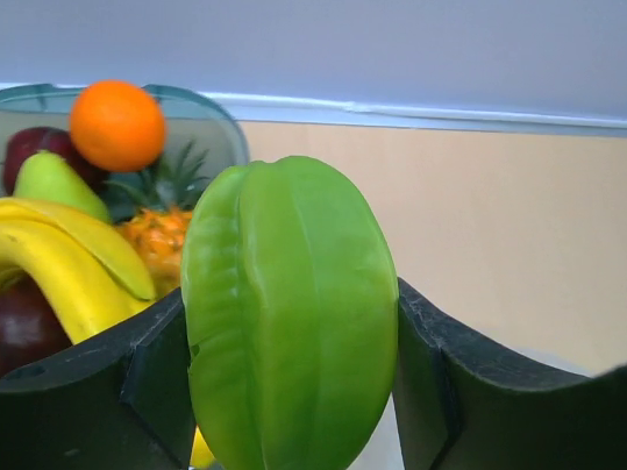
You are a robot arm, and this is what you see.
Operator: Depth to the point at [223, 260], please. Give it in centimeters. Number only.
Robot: 10.9
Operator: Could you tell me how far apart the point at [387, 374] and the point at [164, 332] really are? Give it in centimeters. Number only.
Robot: 5.5
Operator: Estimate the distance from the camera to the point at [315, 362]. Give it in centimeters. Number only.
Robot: 10.5
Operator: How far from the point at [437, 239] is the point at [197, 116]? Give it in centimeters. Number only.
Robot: 28.2
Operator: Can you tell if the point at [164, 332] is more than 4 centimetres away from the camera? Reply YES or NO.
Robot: YES
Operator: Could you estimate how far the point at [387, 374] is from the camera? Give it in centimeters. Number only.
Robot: 11.4
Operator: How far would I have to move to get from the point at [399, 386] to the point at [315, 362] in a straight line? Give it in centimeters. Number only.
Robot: 2.6
